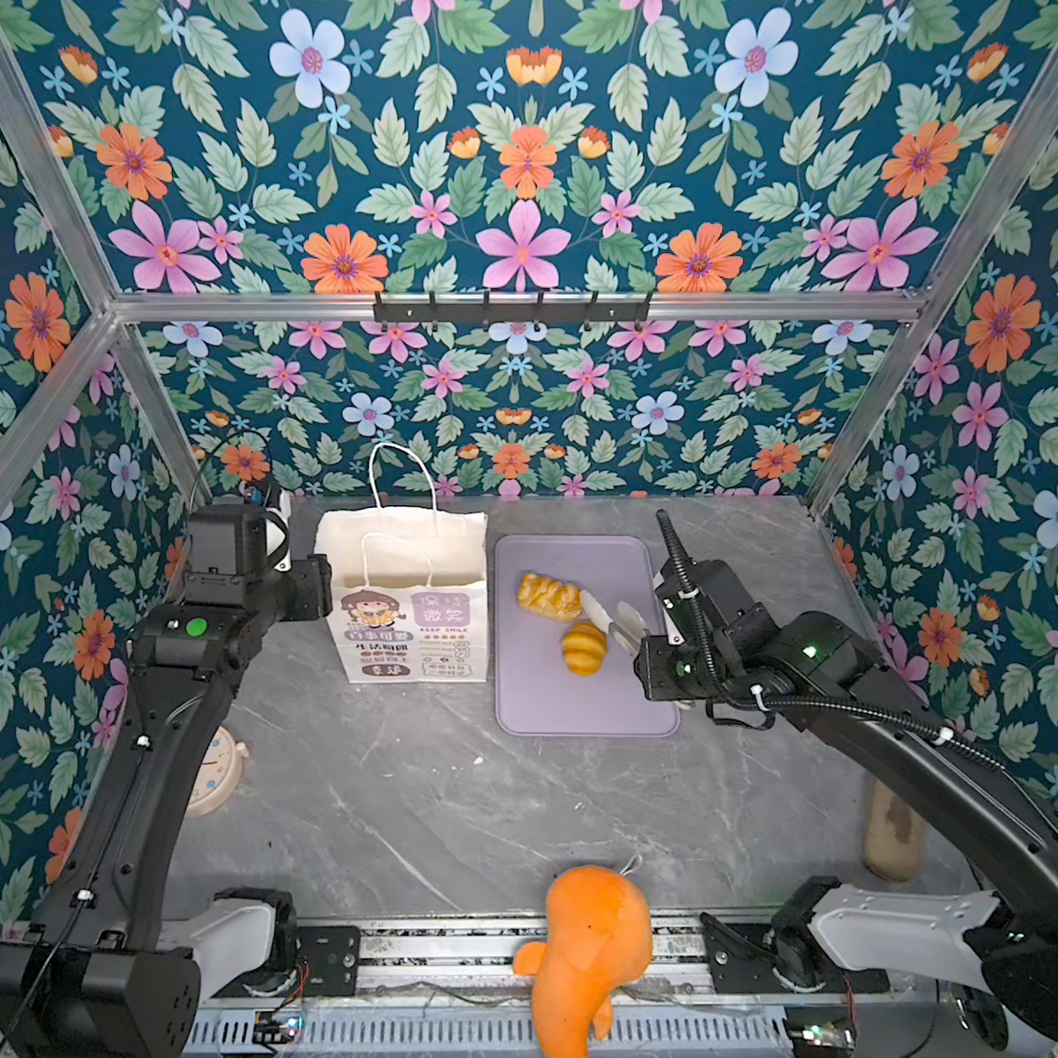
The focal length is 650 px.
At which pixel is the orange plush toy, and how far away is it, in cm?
(599, 923), 69.9 cm
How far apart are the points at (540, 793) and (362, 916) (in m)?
0.275
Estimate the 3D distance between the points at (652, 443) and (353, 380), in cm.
54.0
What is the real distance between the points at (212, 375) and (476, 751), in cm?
73.3
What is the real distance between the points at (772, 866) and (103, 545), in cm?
105.0
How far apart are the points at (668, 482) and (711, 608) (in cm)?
73.8
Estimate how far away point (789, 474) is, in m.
1.227
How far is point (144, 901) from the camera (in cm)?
41.9
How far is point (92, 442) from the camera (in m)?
0.953
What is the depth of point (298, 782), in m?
0.903
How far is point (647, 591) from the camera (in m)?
1.091
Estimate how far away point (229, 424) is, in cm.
114.0
